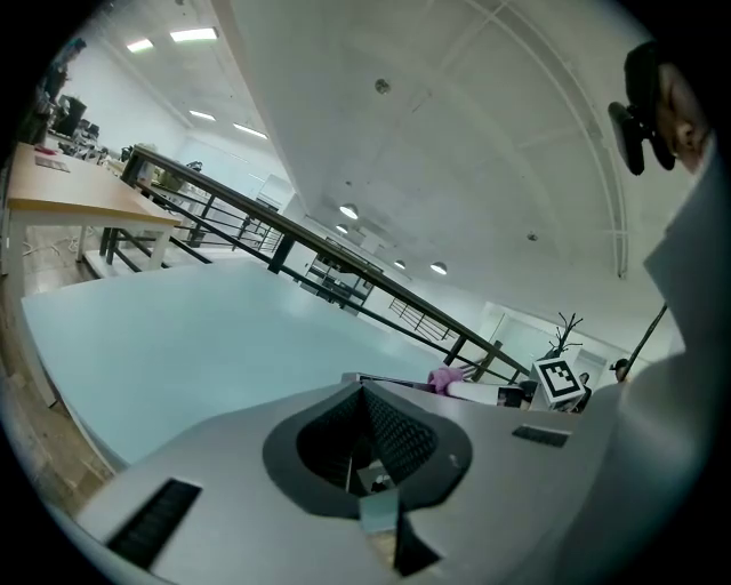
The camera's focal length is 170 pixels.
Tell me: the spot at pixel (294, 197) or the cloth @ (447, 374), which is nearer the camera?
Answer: The cloth @ (447, 374)
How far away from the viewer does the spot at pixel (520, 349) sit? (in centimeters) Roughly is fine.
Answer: About 347 cm
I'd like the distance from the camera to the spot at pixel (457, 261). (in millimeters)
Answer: About 4885 mm
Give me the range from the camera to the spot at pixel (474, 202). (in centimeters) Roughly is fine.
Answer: About 282 cm
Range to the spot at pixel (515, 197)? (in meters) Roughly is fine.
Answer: About 2.12 m
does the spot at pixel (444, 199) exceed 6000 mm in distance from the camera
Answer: No
